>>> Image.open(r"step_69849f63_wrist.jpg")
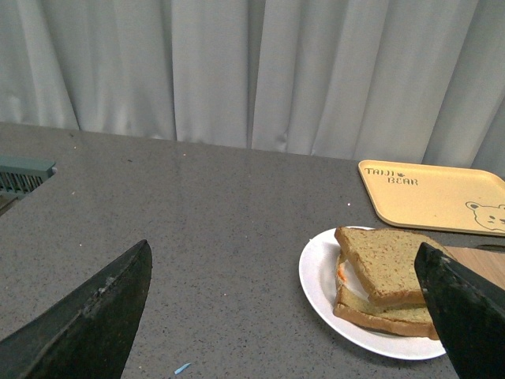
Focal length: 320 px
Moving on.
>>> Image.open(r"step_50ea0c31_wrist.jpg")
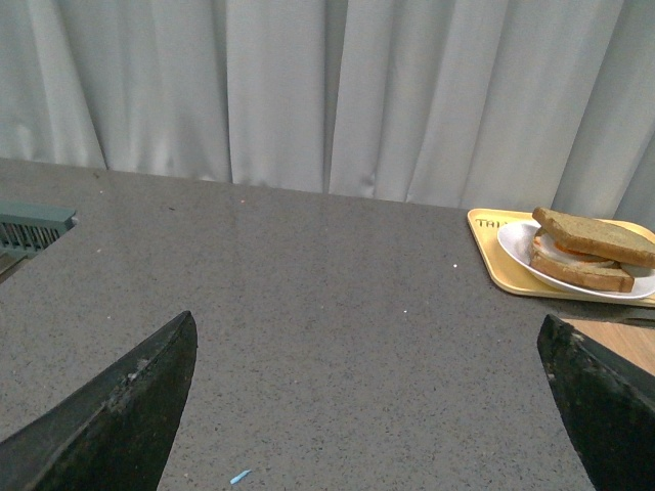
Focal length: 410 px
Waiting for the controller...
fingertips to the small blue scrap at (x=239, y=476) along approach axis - 10.5 centimeters
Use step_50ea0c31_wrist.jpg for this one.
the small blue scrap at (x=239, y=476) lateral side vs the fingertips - Left
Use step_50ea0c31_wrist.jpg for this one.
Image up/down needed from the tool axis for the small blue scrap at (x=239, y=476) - Down
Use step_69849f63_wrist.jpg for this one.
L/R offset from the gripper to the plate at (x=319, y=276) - 7.8 centimeters to the right
